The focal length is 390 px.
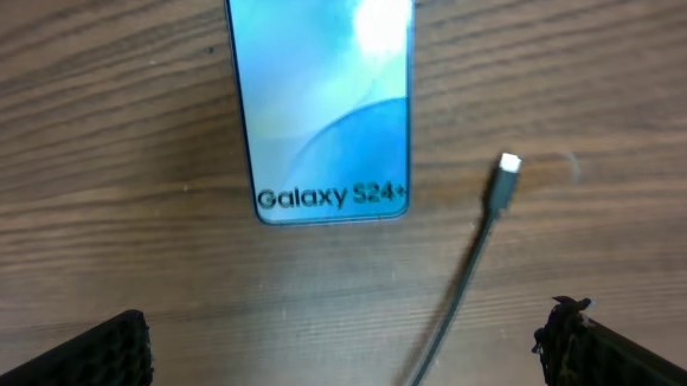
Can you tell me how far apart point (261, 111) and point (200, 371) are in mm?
160

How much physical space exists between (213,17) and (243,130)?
4.9 cm

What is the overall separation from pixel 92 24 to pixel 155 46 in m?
0.026

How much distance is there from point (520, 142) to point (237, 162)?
137 millimetres

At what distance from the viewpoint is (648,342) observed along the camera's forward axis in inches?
9.29

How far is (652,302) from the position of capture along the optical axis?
8.87 inches

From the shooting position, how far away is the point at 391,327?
0.221m

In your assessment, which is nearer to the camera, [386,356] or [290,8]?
[290,8]

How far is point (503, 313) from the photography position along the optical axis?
0.729ft

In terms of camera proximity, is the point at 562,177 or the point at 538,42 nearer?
the point at 538,42

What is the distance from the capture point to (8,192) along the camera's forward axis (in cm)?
18.1

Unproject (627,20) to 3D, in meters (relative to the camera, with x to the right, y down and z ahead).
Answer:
(0.125, -0.076, 0.171)

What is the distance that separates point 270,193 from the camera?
18.1cm

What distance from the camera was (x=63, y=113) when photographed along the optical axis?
0.170 meters

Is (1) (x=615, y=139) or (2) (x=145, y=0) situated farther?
(1) (x=615, y=139)

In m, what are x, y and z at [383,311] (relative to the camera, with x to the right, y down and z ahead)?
(0.022, 0.067, 0.217)

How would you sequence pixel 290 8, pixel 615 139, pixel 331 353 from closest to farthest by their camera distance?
pixel 290 8 → pixel 615 139 → pixel 331 353

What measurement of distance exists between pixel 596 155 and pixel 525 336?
11.2 cm

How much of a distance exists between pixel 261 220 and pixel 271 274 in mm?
35

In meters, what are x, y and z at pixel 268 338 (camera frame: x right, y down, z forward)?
(-0.043, 0.083, 0.219)

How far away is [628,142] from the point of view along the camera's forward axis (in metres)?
0.191

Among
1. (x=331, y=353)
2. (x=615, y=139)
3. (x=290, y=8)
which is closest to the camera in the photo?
(x=290, y=8)

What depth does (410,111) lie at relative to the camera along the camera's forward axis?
0.561 ft
